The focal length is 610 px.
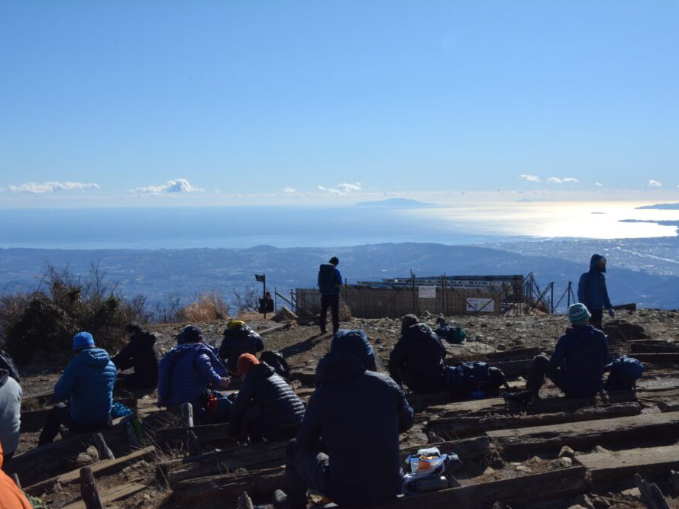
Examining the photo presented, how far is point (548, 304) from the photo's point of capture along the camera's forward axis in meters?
28.6

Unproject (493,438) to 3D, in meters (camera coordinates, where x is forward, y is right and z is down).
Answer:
(5.68, 1.44, 1.72)

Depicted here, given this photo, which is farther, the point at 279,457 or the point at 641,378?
the point at 641,378

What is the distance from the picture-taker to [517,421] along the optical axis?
6377 mm

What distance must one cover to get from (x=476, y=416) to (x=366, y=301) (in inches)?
799

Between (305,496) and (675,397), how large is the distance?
4.96 m

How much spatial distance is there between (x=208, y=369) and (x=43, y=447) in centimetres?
192

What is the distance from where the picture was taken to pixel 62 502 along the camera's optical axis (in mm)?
5819

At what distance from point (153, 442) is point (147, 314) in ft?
44.5

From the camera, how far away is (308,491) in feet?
16.8

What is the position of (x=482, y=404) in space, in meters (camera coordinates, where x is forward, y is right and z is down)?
(7.01, 1.65, 1.74)

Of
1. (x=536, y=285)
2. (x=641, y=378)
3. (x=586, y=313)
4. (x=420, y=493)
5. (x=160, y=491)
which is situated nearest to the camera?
(x=420, y=493)

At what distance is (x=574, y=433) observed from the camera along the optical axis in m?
5.76

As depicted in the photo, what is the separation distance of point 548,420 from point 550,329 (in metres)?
8.64

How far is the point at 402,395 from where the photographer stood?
4220mm

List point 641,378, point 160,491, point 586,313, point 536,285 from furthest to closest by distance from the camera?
1. point 536,285
2. point 641,378
3. point 586,313
4. point 160,491

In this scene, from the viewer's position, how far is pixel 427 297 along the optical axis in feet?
82.6

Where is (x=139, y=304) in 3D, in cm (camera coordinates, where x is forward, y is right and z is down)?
(1703, -562, 142)

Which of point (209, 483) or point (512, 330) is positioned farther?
point (512, 330)

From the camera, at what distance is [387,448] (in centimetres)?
400

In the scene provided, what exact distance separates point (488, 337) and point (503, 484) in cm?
939

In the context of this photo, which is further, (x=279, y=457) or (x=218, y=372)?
(x=218, y=372)

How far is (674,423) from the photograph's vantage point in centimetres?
591
